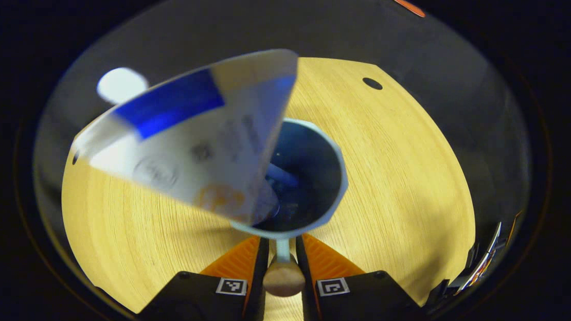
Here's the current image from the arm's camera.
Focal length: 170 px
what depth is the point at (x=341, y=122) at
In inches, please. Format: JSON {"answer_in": 10.6}
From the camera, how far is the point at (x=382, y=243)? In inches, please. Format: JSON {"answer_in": 7.0}
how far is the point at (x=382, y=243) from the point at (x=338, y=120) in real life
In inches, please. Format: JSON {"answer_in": 9.3}
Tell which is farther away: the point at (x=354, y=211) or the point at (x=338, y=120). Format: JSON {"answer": "point at (x=338, y=120)"}
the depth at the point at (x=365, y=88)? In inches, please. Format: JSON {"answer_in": 12.7}
